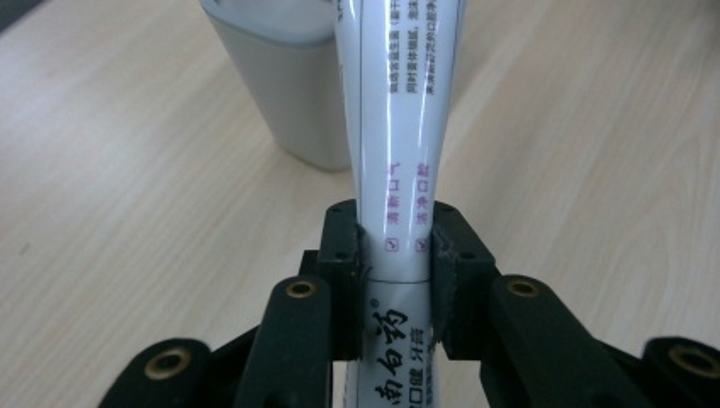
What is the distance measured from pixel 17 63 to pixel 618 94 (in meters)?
0.481

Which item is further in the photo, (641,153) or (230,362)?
(641,153)

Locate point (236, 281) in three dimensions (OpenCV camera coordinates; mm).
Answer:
(-74, 46, 222)

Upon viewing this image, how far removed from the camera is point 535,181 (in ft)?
0.762

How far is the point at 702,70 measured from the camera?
25.5 cm

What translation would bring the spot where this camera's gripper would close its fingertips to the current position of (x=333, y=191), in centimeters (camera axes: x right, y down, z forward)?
(-2.7, -1.6, 12.8)

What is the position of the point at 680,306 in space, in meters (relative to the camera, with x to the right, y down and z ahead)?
(0.172, 0.055, 0.197)

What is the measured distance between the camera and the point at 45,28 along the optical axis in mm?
333

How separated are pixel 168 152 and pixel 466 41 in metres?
0.237

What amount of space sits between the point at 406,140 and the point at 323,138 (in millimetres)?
140

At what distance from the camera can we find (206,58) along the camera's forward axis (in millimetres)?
299

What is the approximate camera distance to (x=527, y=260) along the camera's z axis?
213mm

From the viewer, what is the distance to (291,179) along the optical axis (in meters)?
0.247

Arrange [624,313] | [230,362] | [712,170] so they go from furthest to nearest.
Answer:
[712,170], [624,313], [230,362]

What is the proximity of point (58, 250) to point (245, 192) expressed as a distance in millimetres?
128

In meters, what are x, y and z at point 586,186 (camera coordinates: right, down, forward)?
(0.141, -0.011, 0.228)

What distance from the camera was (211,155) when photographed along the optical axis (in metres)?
0.260

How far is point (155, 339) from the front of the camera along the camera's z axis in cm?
21.2

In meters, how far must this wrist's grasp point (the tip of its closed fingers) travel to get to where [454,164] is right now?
0.143

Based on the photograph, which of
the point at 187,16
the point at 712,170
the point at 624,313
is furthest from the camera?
the point at 187,16

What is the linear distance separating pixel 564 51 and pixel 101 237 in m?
0.351

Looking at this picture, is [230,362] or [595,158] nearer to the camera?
[230,362]

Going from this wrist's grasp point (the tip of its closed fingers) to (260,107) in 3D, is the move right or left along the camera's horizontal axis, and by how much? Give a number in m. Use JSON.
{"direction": "left", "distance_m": 0.069}

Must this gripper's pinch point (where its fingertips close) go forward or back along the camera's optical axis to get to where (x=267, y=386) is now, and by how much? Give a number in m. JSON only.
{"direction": "back", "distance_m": 0.066}

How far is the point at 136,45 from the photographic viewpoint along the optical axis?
0.313 meters

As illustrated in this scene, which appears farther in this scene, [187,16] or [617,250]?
[187,16]
